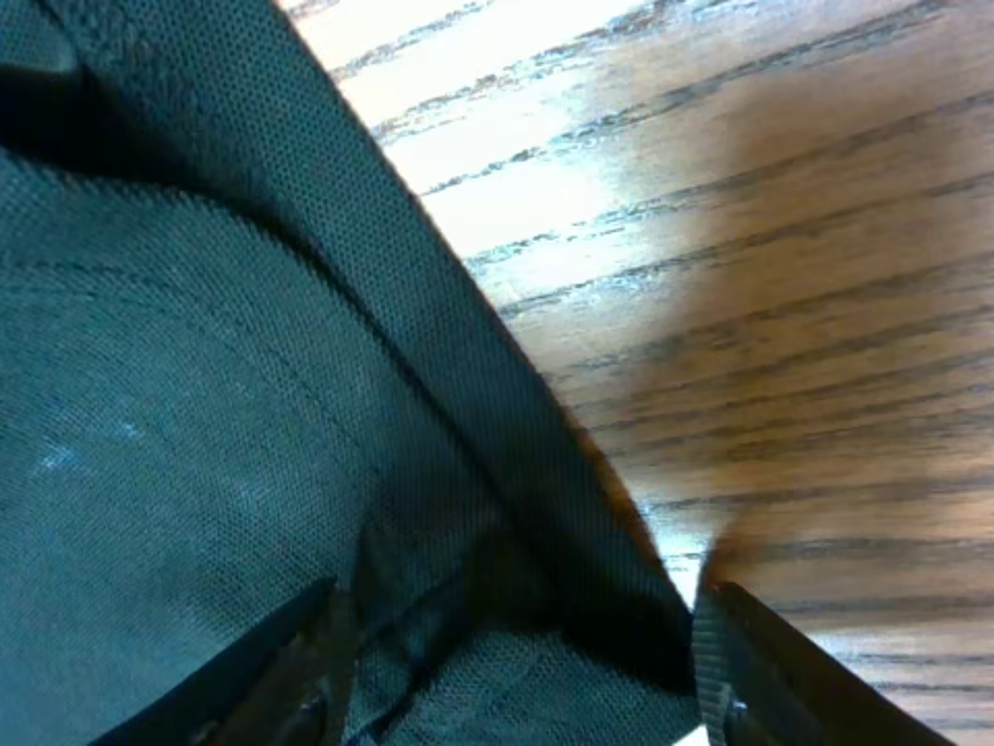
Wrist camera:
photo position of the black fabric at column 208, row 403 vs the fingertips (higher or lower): higher
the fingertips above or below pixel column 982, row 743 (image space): above
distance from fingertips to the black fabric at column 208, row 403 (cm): 6
